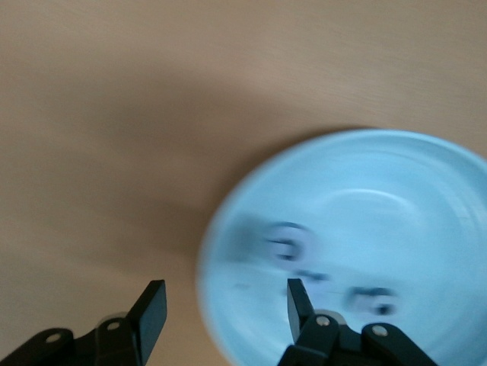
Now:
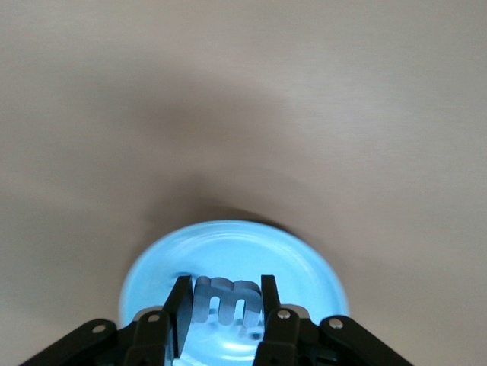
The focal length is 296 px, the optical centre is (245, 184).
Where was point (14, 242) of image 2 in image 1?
[39, 184]
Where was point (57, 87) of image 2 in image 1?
out of view
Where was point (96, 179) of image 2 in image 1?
[158, 85]
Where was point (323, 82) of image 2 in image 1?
out of view
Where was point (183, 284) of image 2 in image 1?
on the gripper
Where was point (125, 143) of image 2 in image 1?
[204, 26]
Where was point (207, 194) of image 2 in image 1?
[322, 103]
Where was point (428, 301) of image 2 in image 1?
out of view
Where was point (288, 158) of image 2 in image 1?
[449, 41]
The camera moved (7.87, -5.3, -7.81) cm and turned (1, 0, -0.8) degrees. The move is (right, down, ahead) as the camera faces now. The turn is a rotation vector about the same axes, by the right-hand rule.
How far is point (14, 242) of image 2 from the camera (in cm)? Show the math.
In image 1: (39, 184)
Lens distortion: small
Without the rotation = (39, 184) rotated by (-1, 0, 0.8) degrees = (39, 186)
Shift in y = 186 - 242 = -56 px
Pixels from centre = 186 - 184 = 2 px
Depth = (focal length × move down - pixels from centre × move ahead) / shift = (296 × (-5.3) - 2 × (-7.81)) / (-56) = (-1568.8 - (-15.62)) / (-56) = -1553.18 / (-56) = 27.7 cm
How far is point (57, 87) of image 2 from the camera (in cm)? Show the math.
In image 1: out of view, so can't triangulate
Depth by eye ≈ 23.7 cm
